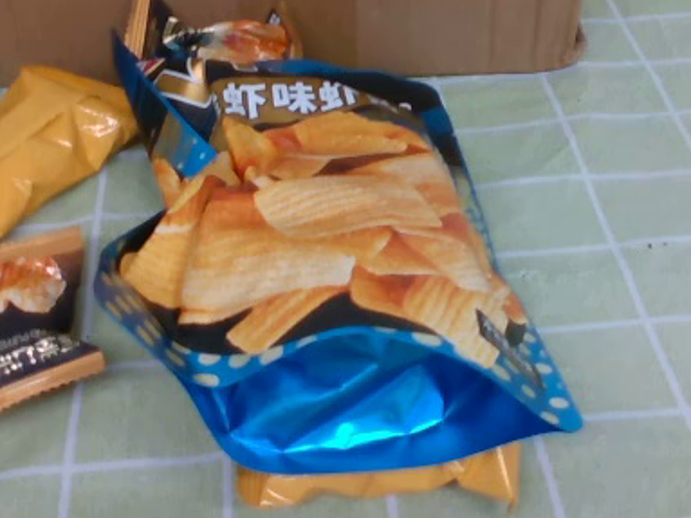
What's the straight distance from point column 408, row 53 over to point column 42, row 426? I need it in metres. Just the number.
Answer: 0.234
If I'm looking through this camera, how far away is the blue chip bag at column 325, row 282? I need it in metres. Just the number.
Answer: 0.290
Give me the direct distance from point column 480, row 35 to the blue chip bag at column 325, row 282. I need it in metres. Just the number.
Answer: 0.228
